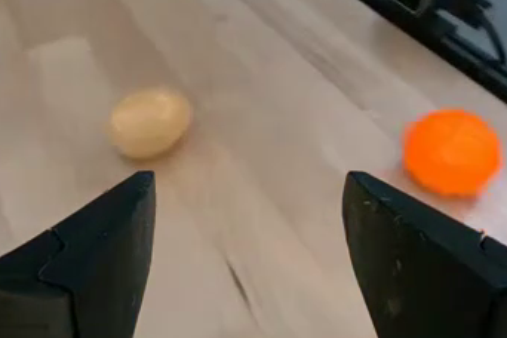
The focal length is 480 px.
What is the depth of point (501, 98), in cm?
34.4
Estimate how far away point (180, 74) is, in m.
0.364
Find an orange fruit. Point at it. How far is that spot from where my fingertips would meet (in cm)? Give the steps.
Where the fingertips would meet: pixel (252, 192), depth ≈ 11.0 cm
Orange fruit: pixel (451, 143), depth ≈ 26.4 cm
Forward = object depth - fingertip depth = 26.4 - 11.0 = 15.4 cm
Right of the fingertips ≈ 12.5 cm
Down from the fingertips ≈ 0.0 cm
Straight-line distance = sqrt(forward^2 + right^2 + down^2) = sqrt(15.4^2 + 12.5^2 + 0.0^2) = 19.8 cm
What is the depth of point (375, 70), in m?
0.362
